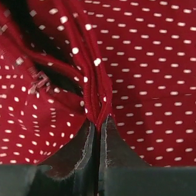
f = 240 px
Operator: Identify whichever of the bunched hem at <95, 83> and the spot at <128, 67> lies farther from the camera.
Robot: The spot at <128, 67>.
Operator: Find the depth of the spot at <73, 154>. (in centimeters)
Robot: 9 cm.
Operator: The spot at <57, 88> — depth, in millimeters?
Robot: 197 mm.
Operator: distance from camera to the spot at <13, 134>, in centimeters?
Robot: 25 cm.
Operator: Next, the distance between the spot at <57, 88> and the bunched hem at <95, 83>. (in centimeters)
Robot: 6 cm.
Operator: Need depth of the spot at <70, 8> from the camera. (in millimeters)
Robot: 144 mm.
